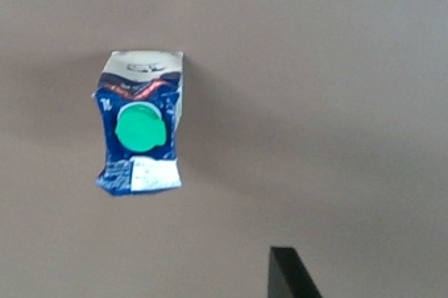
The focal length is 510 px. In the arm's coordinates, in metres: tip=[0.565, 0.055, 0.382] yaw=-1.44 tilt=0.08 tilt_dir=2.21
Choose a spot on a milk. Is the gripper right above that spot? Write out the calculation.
Milk: pixel (142, 125)
Going straight down, the gripper lands at: (157, 119)
Gap right in the picture ≈ -0.010 m
Gap up in the picture ≈ -0.005 m
Picture right, in the arm's axes = (cos(yaw), sin(yaw)) = (cos(-1.44), sin(-1.44)) = (0.130, -0.991)
Picture up, in the arm's axes = (-sin(yaw), cos(yaw)) = (0.991, 0.130)
Move = gap right × picture right + gap up × picture up = -0.010 × (0.130, -0.991) + (-0.005) × (0.991, 0.130) = (-0.006, 0.009) m
Target = tip + move = (0.565, 0.055) + (-0.006, 0.009) = (0.559, 0.064) m
Length of the move = √((-0.006)² + 0.009²) = 0.011 m
Lined up (within 0.02 m)? 0.011 < 0.02, so yes
